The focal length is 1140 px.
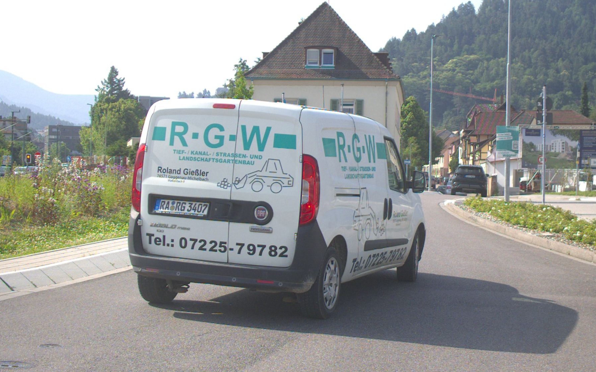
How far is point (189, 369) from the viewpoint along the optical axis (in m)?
7.81

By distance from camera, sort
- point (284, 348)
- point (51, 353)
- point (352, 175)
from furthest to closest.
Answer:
point (352, 175), point (284, 348), point (51, 353)

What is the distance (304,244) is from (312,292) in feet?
1.34

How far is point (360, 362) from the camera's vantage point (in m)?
8.12

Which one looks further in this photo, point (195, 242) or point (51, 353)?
point (195, 242)

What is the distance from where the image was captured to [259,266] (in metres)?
9.11

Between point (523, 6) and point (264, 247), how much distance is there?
22647mm

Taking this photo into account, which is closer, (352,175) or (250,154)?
(250,154)

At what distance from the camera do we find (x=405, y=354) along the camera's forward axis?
854cm

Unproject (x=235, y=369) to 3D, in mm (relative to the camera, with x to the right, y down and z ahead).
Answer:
(-424, 1241, 7779)

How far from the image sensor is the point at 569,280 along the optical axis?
1362 cm

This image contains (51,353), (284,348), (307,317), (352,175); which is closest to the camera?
(51,353)

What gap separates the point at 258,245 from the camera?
29.8 ft

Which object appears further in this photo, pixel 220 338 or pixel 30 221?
pixel 30 221

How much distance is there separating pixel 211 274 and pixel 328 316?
1.03 meters

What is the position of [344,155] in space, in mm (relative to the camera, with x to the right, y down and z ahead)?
(398, -263, 9798)

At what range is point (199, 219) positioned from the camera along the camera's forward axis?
9.17m

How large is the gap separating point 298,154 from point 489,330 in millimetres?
2320

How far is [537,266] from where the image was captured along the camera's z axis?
50.2ft

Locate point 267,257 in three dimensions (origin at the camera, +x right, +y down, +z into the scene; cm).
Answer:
(-24, 57, 903)

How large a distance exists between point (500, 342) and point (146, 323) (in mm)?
2879

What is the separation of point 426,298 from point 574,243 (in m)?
7.62

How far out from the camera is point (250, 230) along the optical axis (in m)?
9.12
